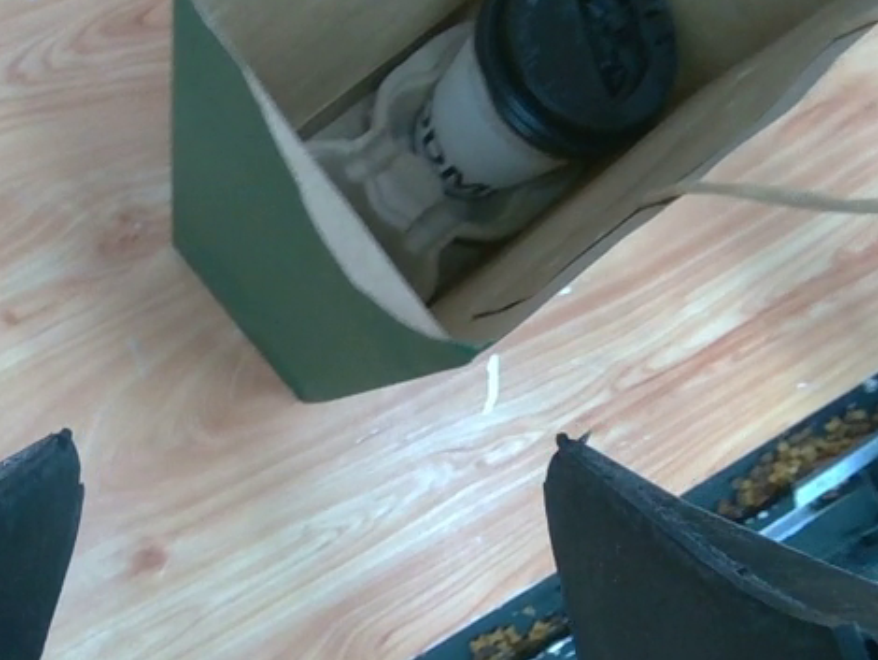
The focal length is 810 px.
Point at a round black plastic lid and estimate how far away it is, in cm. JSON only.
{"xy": [578, 60], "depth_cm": 32.7}
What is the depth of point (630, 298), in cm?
47.7
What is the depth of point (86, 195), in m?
0.424
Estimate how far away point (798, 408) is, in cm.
49.2
